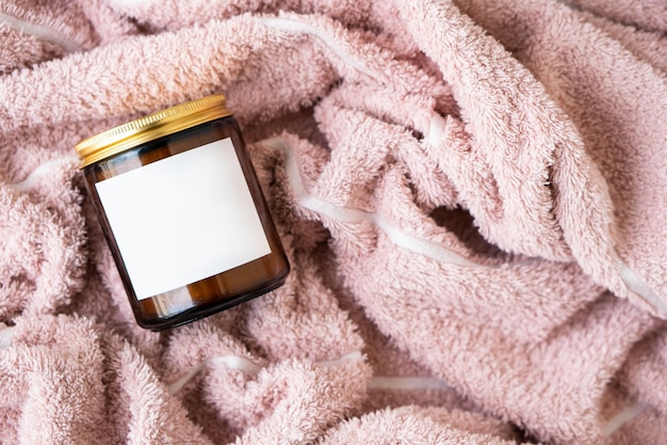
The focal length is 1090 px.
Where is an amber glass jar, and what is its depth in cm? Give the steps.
Pixel: (182, 212)
Edges: (146, 116), (221, 308)
Apparent size = √((221 - 146)² + (308 - 116)²) = 206 px
Actual size ≈ 9.2 cm
Distance = focal length × actual size / apparent size = 1090 × 9.2 / 206 = 48.7 cm
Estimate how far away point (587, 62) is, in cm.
53.8
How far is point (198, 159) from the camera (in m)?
0.483
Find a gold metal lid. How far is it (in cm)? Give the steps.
Pixel: (151, 128)
Edges: (78, 153), (225, 101)
Apparent size = √((225 - 78)² + (153 - 101)²) = 156 px
Actual size ≈ 6.9 cm
Distance = focal length × actual size / apparent size = 1090 × 6.9 / 156 = 48.2 cm
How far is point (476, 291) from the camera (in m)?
0.542
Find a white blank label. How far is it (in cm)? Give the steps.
Pixel: (183, 218)
Edges: (117, 239), (251, 199)
Apparent size = √((251 - 117)² + (239 - 199)²) = 140 px
Actual size ≈ 6.3 cm
Distance = focal length × actual size / apparent size = 1090 × 6.3 / 140 = 49.0 cm
